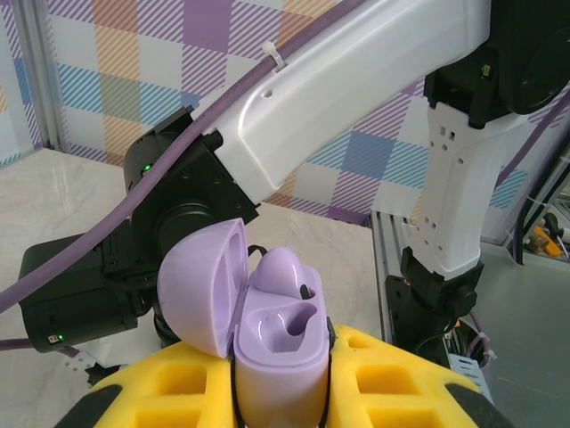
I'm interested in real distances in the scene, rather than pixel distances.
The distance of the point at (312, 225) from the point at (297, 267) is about 59.2 cm.
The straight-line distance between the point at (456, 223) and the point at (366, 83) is 20.7 cm.
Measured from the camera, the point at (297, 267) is 9.0 cm away.
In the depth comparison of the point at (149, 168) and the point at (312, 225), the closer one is the point at (149, 168).
